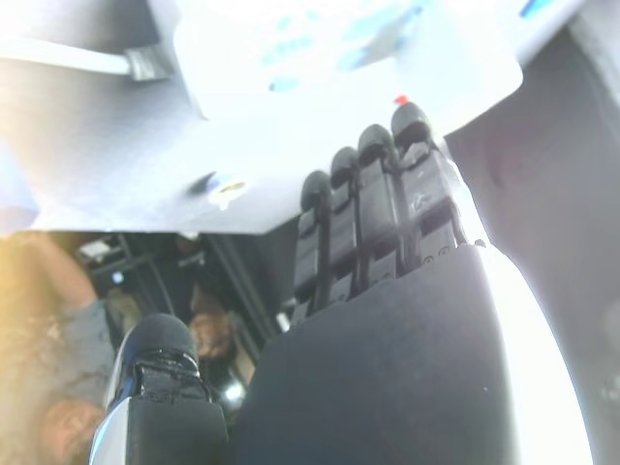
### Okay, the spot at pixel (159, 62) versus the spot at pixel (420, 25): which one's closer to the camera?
It's the spot at pixel (159, 62).

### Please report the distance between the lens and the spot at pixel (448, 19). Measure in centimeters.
16.6 centimeters from the camera.

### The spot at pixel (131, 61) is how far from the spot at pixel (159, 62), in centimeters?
Somewhere around 1.0 centimeters.

